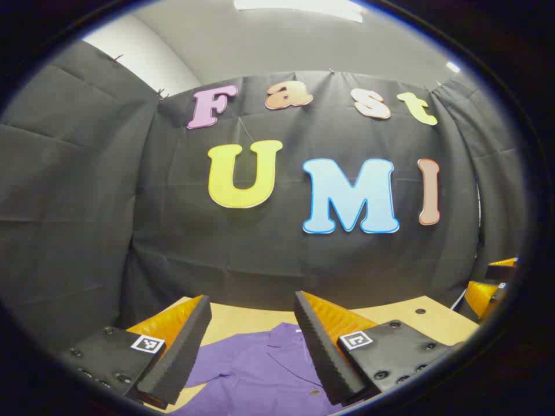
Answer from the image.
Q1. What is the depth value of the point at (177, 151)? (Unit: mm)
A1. 941 millimeters

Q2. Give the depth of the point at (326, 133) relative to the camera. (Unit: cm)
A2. 78.3 centimeters

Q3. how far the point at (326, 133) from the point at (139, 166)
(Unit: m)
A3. 1.190 meters

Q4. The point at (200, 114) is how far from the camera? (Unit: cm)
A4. 98.2 centimeters

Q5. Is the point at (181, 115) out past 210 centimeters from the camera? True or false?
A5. false

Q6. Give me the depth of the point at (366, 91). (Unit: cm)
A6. 76.0 centimeters

